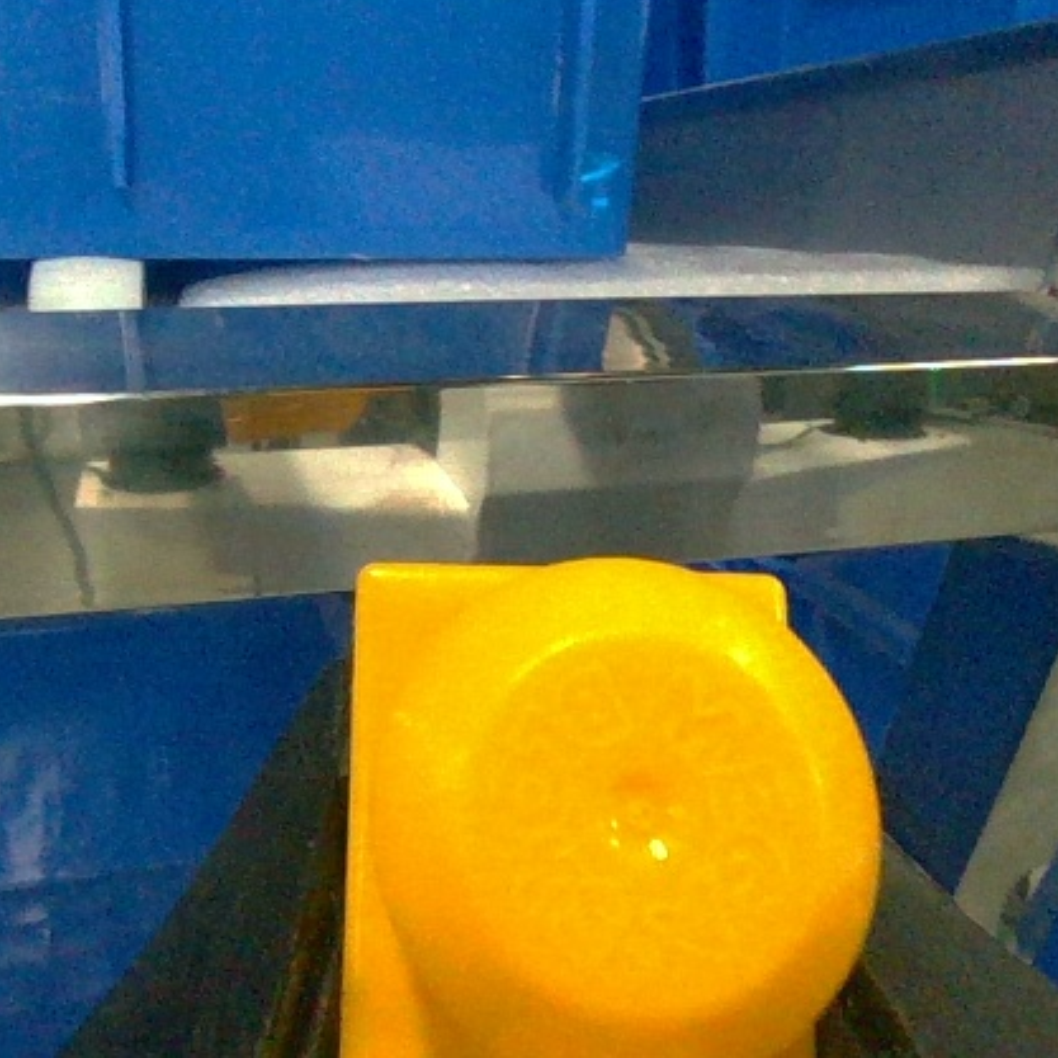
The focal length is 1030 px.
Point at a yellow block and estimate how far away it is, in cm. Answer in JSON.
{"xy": [602, 818], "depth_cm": 6.0}
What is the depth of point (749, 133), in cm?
37.8
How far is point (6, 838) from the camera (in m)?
0.586
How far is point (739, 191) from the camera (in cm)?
38.8
